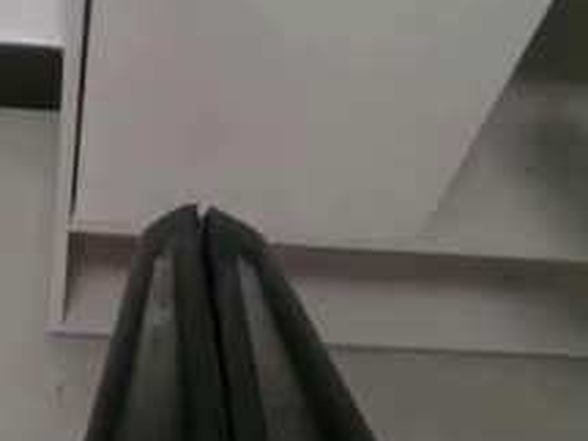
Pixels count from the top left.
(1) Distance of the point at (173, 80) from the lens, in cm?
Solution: About 46.9 cm.
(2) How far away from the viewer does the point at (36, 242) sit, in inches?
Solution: About 26.9 in.
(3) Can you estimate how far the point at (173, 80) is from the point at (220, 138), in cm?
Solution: About 5.0 cm.
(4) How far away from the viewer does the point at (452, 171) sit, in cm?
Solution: About 55.9 cm.
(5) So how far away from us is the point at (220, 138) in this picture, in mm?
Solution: About 506 mm.
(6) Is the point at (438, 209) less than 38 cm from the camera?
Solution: No.
